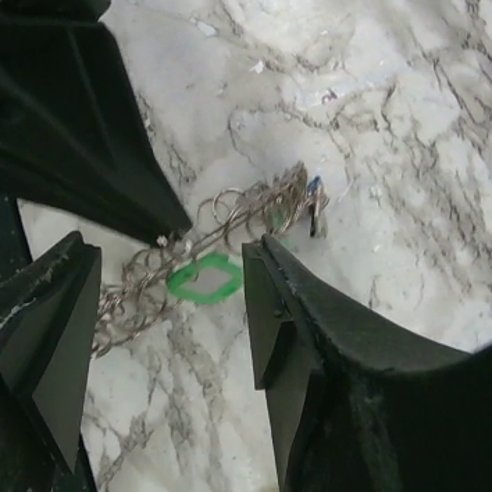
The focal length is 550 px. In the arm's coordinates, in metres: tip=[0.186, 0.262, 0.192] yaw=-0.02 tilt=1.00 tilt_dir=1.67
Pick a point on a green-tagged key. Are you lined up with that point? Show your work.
Green-tagged key: at (211, 278)
Spot straight below the gripper: (240, 242)
Gap right in the image ≈ 0.002 m
Gap up in the image ≈ -0.012 m
Image right, in the arm's axes = (cos(yaw), sin(yaw)) = (cos(-0.02), sin(-0.02)) = (1.000, -0.020)
Image up, in the arm's axes = (-sin(yaw), cos(yaw)) = (0.020, 1.000)
Move = gap right × image right + gap up × image up = 0.002 × (1.000, -0.020) + (-0.012) × (0.020, 1.000) = (0.002, -0.012) m
Target = tip + move = (0.186, 0.262) + (0.002, -0.012) = (0.188, 0.250) m
Length of the move = √(0.002² + (-0.012)²) = 0.012 m
Lined up (within 0.02 m)? 0.012 < 0.02, so yes
